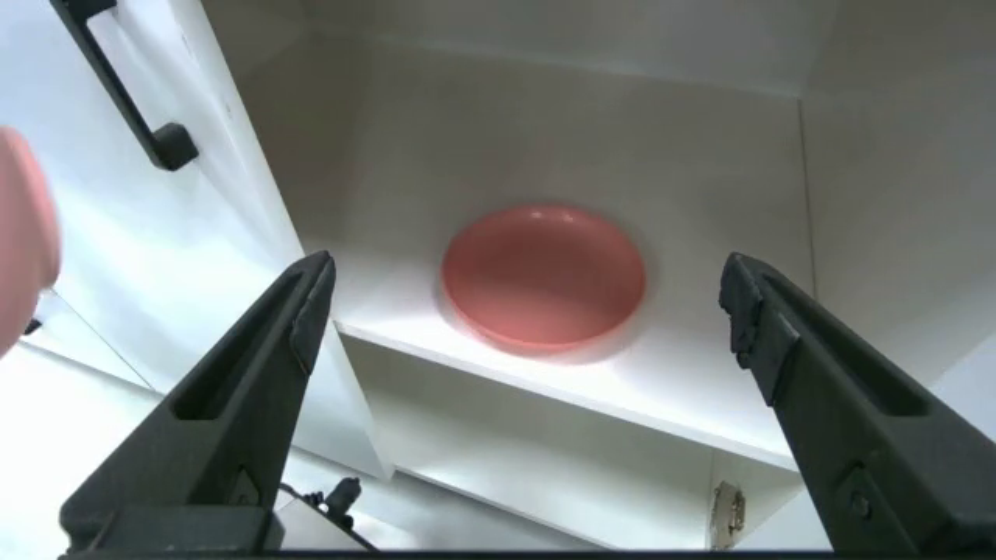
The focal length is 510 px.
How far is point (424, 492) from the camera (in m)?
0.698
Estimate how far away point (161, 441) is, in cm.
7.0
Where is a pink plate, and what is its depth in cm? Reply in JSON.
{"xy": [545, 279], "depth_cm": 40.5}
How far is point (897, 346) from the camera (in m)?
0.260
